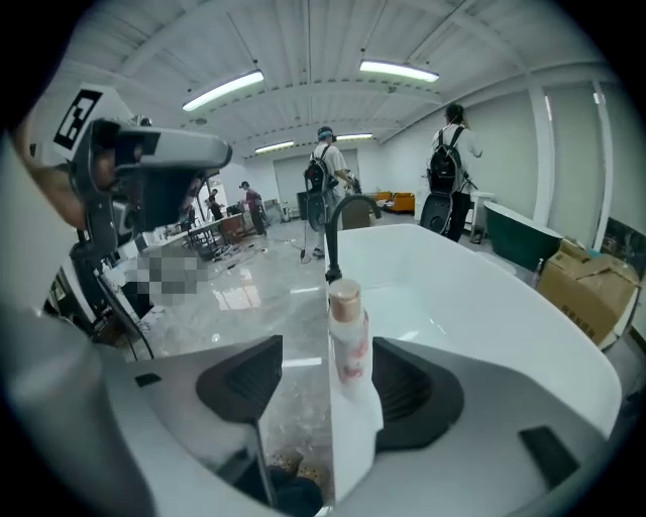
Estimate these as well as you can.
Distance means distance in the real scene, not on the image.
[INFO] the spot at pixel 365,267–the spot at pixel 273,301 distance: 96.9 cm
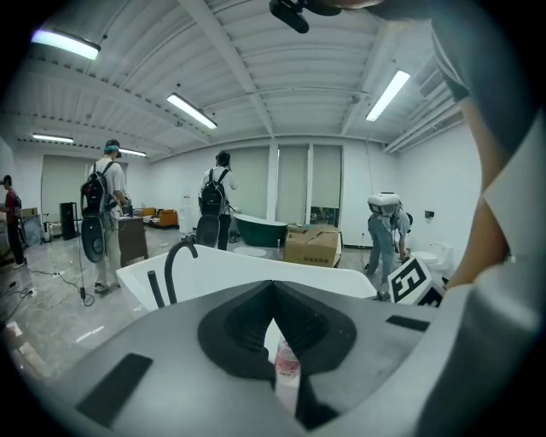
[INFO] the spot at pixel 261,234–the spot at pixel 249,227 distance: 31.2 cm
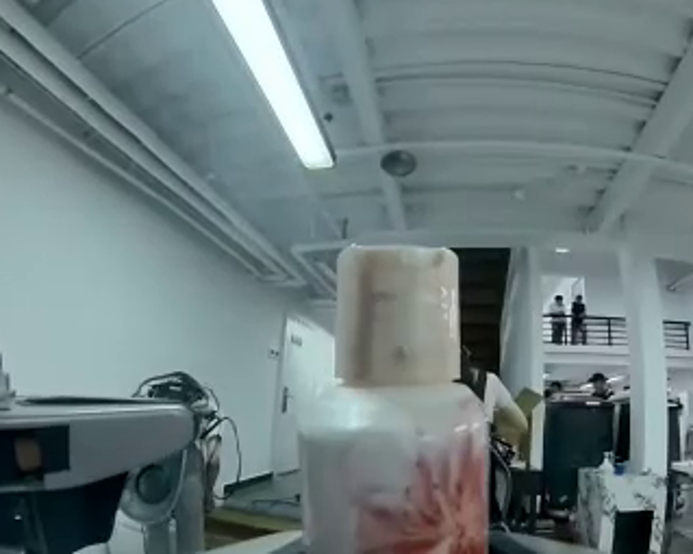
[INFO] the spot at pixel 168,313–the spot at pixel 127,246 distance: 60.9 cm
